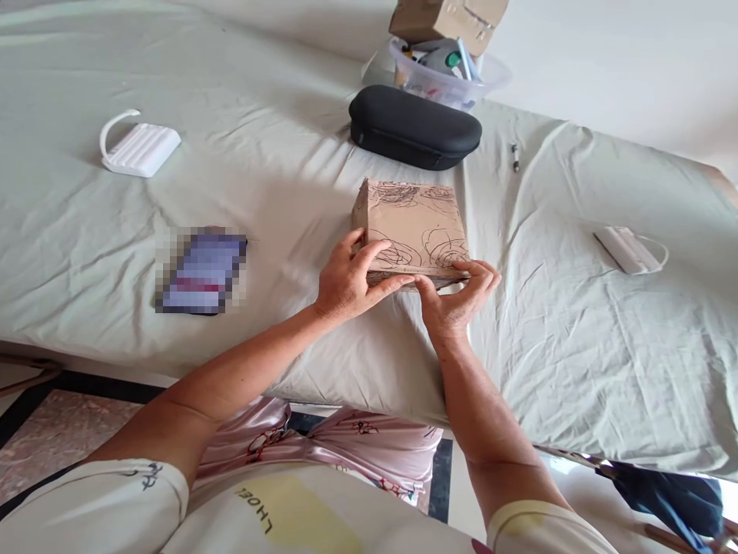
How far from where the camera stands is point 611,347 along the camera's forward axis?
47.2 cm

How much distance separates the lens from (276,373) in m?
0.27

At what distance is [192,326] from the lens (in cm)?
30.2

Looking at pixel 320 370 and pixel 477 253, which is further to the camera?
pixel 477 253

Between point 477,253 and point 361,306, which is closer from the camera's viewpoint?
point 361,306

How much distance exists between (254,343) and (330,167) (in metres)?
0.47

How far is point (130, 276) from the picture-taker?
309 mm

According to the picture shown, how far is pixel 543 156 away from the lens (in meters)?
0.74

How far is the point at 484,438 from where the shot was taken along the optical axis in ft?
0.96

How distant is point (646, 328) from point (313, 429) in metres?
0.68

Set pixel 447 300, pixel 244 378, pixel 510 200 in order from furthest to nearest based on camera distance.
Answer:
pixel 510 200
pixel 447 300
pixel 244 378

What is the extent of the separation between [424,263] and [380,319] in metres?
0.14

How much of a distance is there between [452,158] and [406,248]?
0.40 m

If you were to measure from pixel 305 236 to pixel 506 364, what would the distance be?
42.4cm

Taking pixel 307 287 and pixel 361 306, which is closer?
pixel 361 306

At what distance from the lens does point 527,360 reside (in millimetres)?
411

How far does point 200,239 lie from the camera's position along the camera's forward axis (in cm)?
34.8

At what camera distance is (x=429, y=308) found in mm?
320

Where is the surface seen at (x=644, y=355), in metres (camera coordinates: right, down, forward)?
(0.495, 0.188, 0.485)

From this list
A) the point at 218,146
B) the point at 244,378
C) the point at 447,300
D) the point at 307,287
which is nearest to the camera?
the point at 244,378

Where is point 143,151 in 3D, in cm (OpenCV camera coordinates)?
(-37.4, -27.4, 37.0)

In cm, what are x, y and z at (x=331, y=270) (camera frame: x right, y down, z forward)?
(-4.7, -1.1, 29.5)

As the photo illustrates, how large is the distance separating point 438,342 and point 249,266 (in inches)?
12.40
